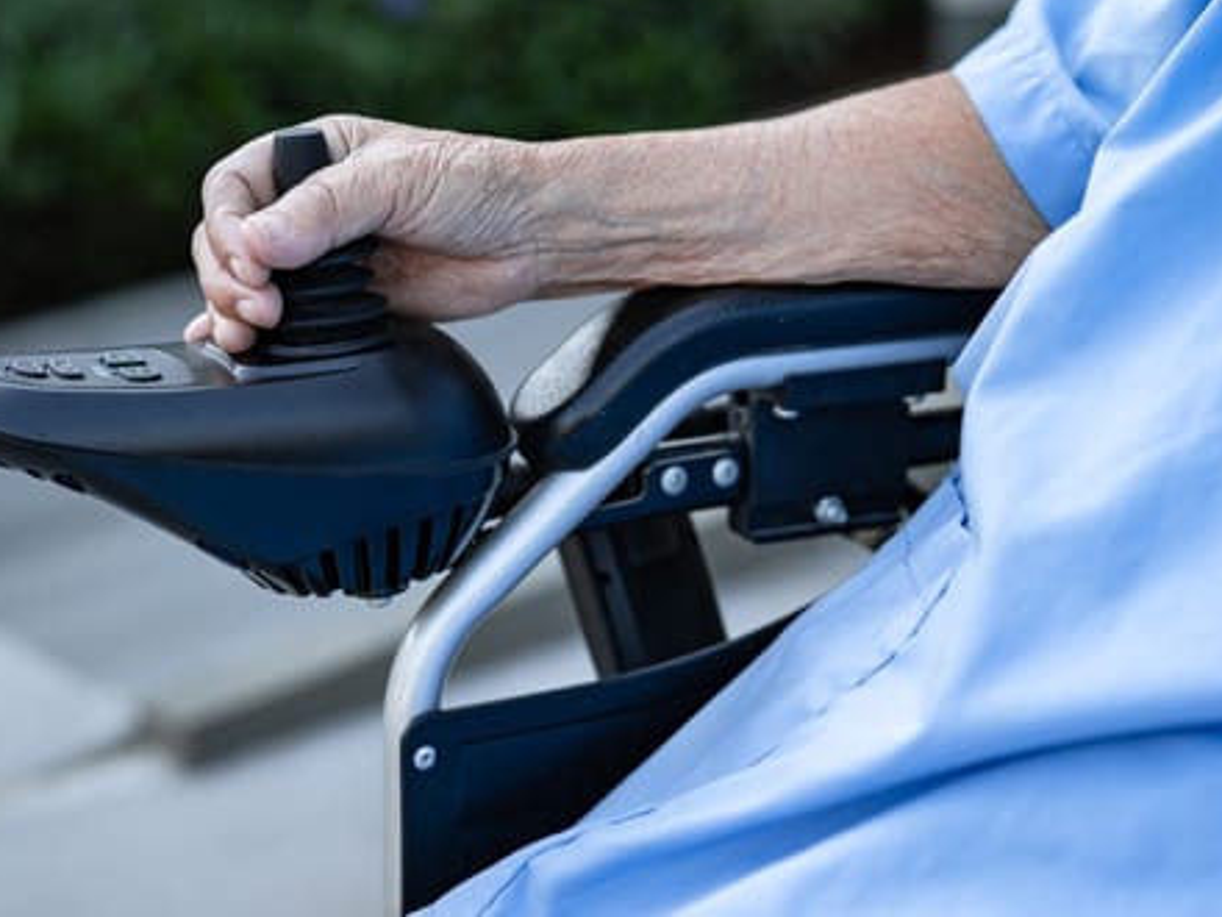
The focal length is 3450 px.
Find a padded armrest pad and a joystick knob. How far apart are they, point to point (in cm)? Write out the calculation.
Padded armrest pad: pixel (701, 343), depth ~ 116.3 cm
Joystick knob: pixel (320, 282), depth ~ 113.2 cm
Offset across the image ~ 12.8 cm
Depth offset = 116.3 - 113.2 = 3.1 cm
Straight-line distance = sqrt(offset across the image**2 + depth offset**2) = sqrt(12.8**2 + 3.1**2) = 13.2 cm
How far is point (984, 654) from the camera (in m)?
1.035
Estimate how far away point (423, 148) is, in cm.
118.4
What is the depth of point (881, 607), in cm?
112.3
